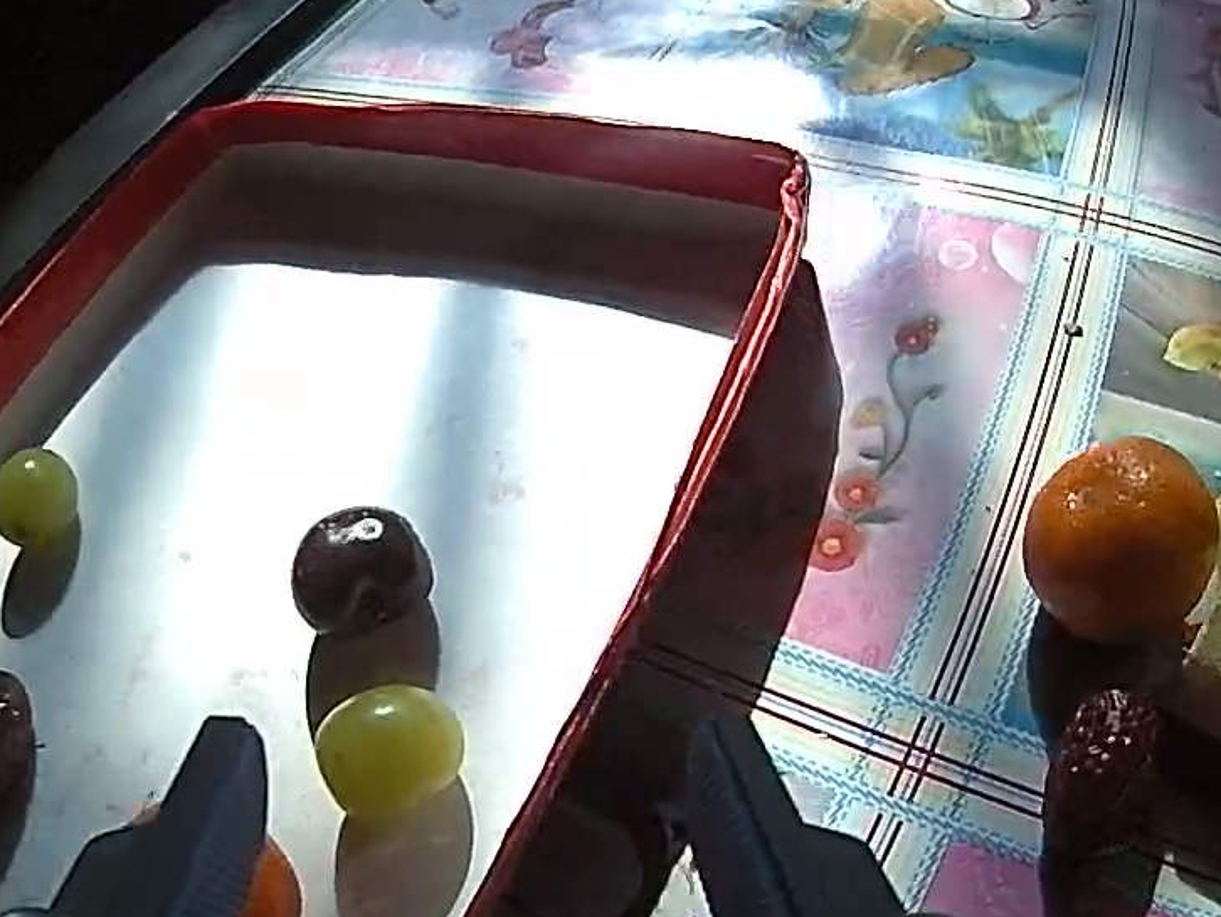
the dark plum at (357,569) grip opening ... 3 cm
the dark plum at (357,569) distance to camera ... 20 cm
